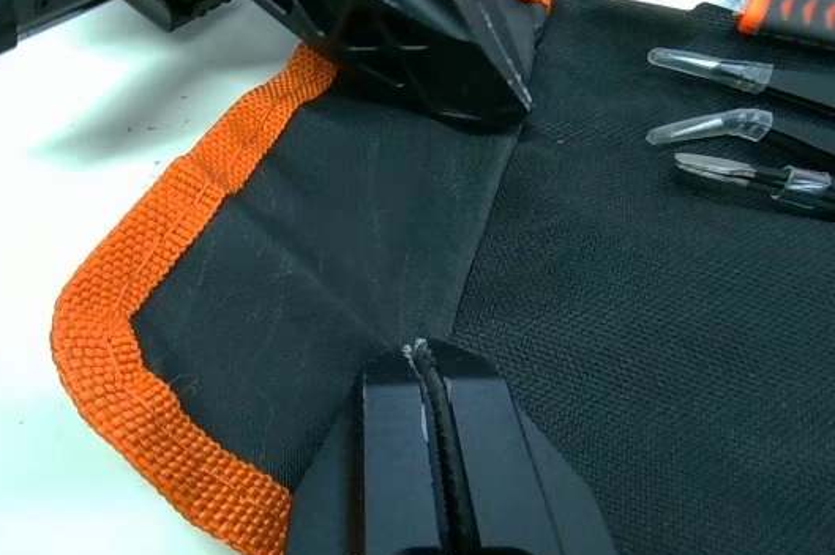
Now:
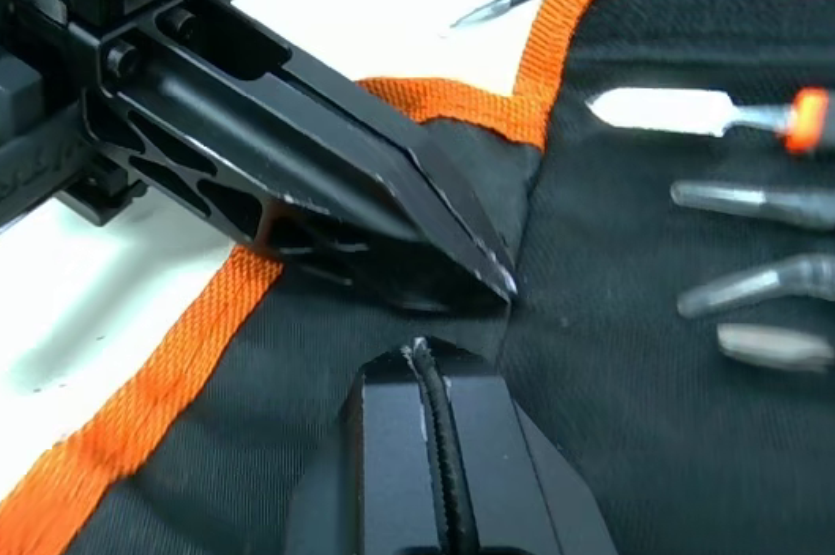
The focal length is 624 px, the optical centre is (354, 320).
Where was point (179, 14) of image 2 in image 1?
out of view
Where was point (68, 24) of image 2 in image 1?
out of view
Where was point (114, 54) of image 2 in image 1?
out of view
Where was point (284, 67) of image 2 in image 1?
out of view
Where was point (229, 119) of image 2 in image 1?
out of view
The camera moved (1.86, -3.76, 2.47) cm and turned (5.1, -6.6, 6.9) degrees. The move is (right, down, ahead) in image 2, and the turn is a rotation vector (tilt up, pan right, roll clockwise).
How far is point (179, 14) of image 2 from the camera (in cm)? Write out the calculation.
Same point in image 1: out of view, so can't triangulate
Depth by eye ≈ 10.2 cm
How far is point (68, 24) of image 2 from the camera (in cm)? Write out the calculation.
Same point in image 1: out of view, so can't triangulate
Depth by eye ≈ 9.2 cm
